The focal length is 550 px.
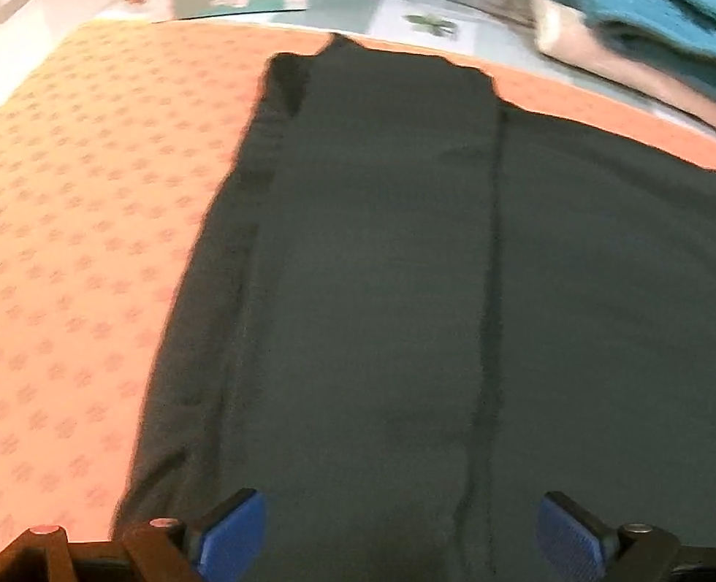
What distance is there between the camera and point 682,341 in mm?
304

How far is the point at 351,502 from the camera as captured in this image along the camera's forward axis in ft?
0.76

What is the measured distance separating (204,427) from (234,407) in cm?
1.7

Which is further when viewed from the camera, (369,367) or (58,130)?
(58,130)

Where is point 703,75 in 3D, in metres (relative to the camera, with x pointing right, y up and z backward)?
(0.331, 0.227, -0.434)

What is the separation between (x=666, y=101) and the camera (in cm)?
48.4

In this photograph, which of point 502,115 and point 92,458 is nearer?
point 92,458

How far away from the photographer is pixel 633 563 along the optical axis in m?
0.08

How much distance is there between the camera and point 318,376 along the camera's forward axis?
10.54 inches

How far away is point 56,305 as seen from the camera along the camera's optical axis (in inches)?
11.13

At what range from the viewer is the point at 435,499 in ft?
0.77

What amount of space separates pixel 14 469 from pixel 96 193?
186 mm

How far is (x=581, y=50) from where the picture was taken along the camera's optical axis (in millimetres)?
475

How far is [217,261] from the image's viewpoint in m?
0.30

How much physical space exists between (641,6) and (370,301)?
1.260 ft

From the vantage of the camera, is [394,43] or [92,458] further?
[394,43]

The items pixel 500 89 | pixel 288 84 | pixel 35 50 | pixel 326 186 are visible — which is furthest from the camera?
pixel 35 50

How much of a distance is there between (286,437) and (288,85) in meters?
0.27

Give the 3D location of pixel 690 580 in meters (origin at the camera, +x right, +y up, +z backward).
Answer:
(0.060, -0.051, -0.075)

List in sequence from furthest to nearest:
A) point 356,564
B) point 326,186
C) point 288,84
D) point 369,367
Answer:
point 288,84 > point 326,186 > point 369,367 > point 356,564

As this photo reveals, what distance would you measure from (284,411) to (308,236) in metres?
0.11

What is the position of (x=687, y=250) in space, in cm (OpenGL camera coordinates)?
(24.1, 3.7, -35.2)

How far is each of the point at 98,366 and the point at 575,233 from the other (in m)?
0.30
